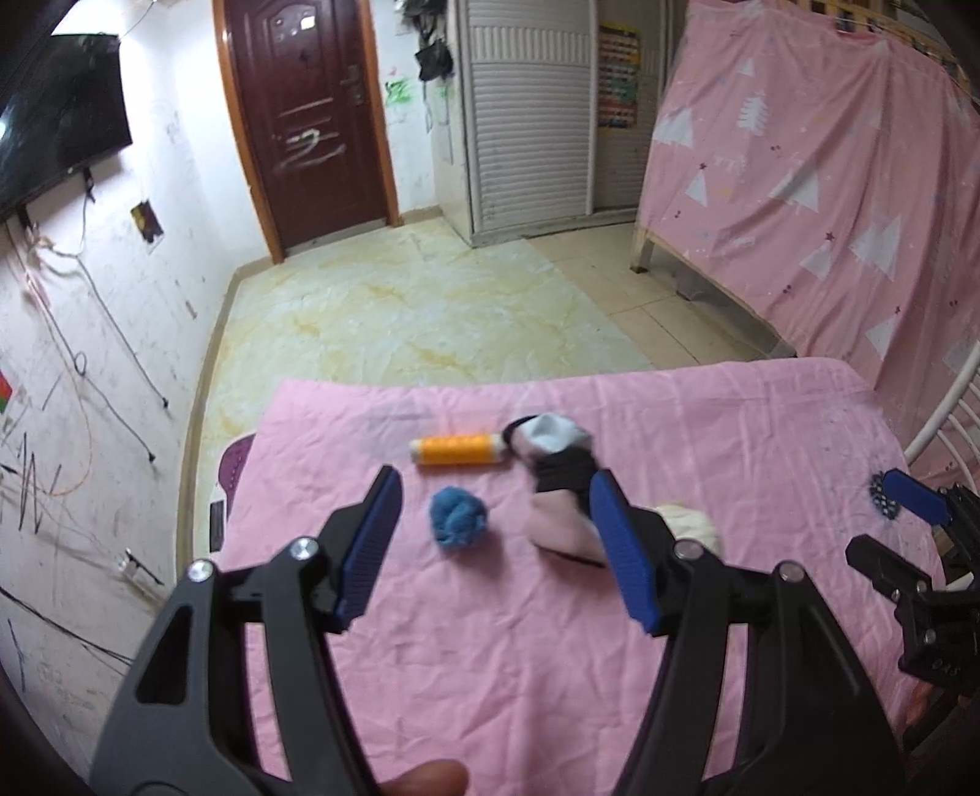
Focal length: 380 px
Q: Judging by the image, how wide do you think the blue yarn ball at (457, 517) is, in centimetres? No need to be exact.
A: 3cm.
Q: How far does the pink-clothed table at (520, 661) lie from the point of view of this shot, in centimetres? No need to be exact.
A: 15cm.
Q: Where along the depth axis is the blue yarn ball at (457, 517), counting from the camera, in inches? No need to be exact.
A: 7in.
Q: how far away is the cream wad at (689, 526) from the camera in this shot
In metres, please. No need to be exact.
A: 0.16m.
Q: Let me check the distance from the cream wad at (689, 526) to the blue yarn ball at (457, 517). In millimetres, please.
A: 116mm.
